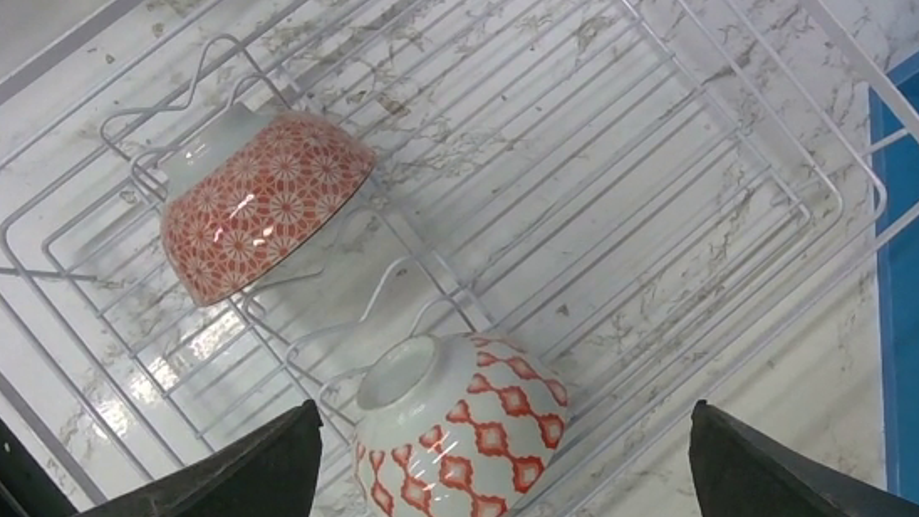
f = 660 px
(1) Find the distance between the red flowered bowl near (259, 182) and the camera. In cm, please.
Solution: 27.7 centimeters.
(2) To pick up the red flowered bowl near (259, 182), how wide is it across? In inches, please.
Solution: 2.6 inches.
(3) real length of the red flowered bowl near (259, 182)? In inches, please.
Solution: 3.7 inches.
